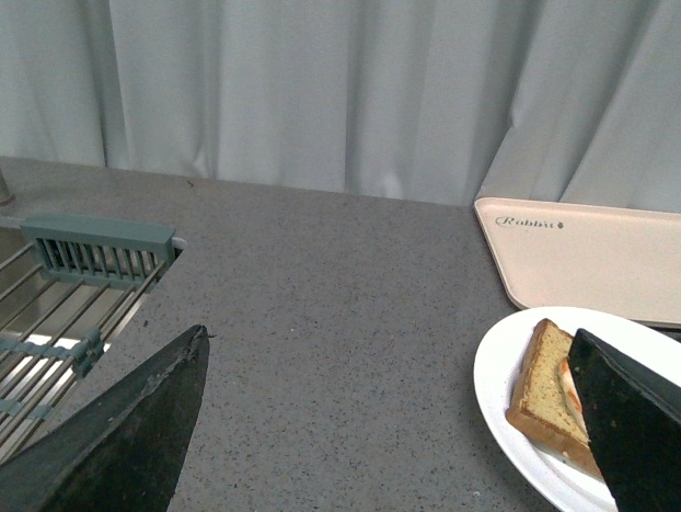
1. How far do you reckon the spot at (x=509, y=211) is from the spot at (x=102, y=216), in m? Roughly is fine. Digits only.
0.59
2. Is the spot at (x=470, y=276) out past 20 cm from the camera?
Yes
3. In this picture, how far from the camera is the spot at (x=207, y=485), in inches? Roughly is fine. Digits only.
12
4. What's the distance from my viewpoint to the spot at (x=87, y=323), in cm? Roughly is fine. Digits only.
53
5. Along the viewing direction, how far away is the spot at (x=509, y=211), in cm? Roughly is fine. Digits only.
66
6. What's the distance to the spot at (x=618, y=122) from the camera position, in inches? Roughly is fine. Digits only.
23
